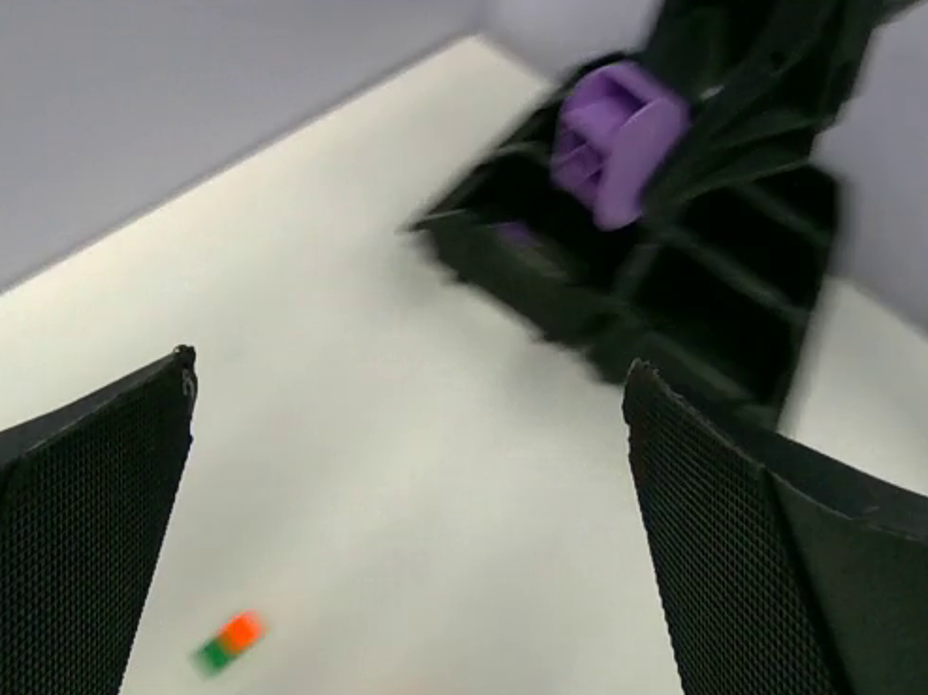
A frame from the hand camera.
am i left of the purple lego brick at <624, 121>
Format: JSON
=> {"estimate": true}
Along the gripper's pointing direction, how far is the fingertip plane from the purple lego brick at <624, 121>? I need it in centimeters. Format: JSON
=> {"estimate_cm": 15.6}
